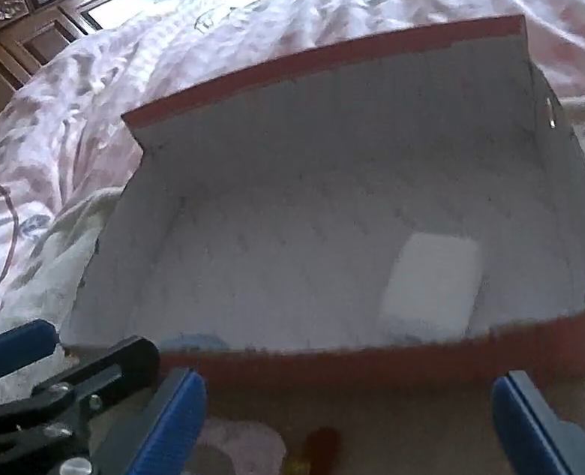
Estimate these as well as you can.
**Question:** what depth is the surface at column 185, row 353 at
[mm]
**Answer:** Around 191 mm

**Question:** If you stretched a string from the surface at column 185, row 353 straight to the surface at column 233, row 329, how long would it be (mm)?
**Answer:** Around 64 mm

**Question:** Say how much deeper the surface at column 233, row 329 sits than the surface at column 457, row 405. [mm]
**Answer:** Around 78 mm

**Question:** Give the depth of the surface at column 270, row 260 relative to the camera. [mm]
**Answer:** Around 279 mm

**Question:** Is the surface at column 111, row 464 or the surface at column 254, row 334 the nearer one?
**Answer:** The surface at column 111, row 464

